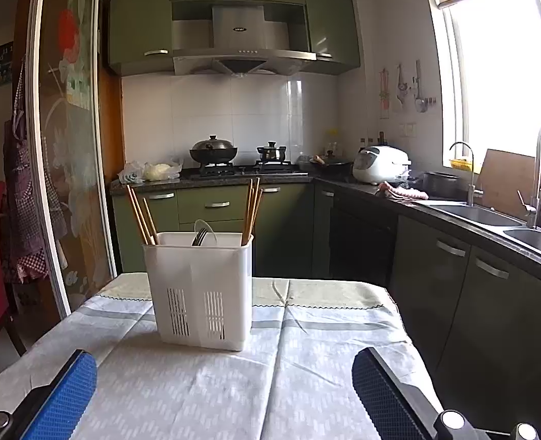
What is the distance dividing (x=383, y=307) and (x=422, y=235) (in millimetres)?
620

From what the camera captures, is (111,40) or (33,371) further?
(111,40)

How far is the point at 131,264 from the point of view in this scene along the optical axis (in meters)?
1.870

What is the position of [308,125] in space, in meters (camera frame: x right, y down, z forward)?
(0.325, -0.780, 2.510)

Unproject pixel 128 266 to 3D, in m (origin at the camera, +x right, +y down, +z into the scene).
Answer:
(-0.909, 0.286, 1.870)

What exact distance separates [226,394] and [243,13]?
2.314m

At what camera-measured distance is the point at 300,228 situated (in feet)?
6.831

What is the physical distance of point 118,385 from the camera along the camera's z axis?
32.7 centimetres

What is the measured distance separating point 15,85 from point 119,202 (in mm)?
959

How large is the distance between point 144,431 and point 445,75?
6.523 feet

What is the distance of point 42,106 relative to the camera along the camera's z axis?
0.873 metres

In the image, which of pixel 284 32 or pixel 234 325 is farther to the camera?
pixel 284 32

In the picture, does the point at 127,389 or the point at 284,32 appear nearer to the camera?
the point at 127,389

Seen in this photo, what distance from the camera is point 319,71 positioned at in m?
2.371

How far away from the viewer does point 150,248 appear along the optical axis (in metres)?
0.388

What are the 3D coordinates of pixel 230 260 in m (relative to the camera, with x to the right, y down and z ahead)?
(-0.048, 0.050, 0.380)

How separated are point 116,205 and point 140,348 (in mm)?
1552

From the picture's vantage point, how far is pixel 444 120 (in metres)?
1.523

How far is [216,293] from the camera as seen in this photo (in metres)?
0.395

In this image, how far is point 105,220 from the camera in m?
1.656

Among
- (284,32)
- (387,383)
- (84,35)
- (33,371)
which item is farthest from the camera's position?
(284,32)

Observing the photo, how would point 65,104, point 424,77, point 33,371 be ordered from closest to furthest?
point 33,371
point 65,104
point 424,77

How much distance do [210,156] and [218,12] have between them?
1083 mm
